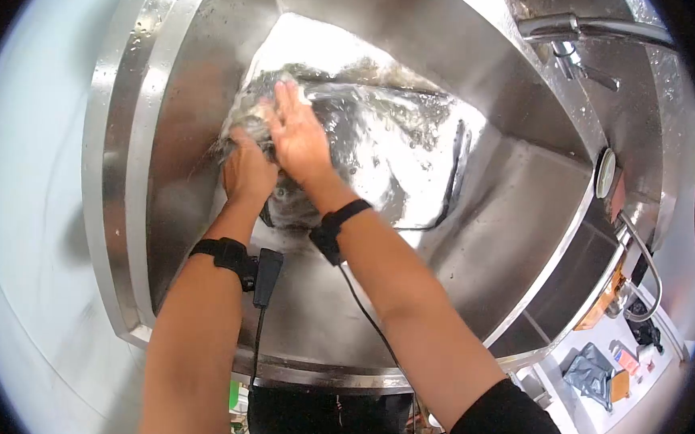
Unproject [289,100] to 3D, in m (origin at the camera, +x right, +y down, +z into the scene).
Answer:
(-0.092, -0.187, 0.357)

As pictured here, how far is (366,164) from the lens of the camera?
450mm

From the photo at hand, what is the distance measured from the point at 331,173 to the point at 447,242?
335 mm

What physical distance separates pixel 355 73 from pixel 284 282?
1.359 ft

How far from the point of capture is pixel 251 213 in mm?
297

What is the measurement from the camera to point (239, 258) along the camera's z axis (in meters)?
0.251

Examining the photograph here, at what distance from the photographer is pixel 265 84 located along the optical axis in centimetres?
32.9

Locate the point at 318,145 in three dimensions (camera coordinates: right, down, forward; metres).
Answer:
(-0.046, -0.116, 0.386)

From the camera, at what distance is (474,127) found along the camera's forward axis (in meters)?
0.431

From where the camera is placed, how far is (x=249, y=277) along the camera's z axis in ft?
0.830

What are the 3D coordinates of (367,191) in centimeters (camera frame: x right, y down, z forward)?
(3.9, -4.9, 47.1)

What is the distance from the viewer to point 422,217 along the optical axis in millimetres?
518

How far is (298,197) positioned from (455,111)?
0.353 m

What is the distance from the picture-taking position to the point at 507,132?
0.439 meters

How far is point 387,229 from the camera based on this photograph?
1.006 ft
